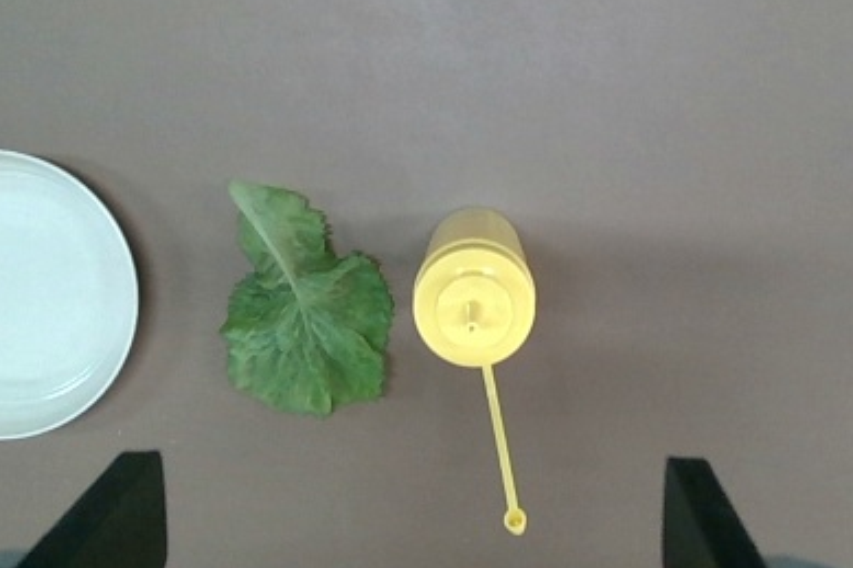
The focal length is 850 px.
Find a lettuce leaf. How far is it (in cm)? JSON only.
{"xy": [305, 330], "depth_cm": 57.3}
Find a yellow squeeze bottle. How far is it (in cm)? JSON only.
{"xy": [476, 297], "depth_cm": 41.1}
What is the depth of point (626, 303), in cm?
58.8
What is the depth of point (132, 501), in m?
0.136
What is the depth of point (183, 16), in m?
0.578
